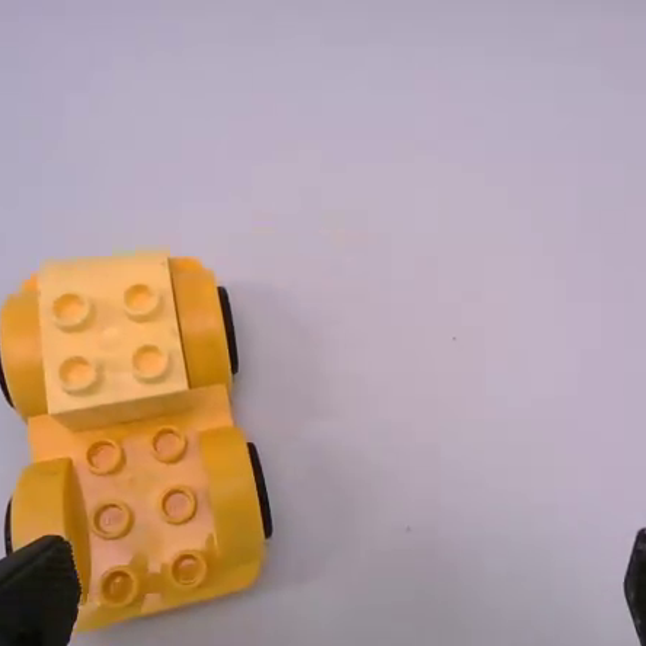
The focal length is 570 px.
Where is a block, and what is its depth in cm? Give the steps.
Position in the image: (106, 312)
Edge pixels: (103, 257), (120, 422)
Size in the image = √((120 - 103)² + (422 - 257)²) = 166 px
Physical size ≈ 4.1 cm
Distance = focal length · physical size / size in the image = 570 · 4.1 / 166 = 14.1 cm
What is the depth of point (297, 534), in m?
0.167
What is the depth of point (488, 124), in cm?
23.8
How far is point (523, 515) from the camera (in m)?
0.182
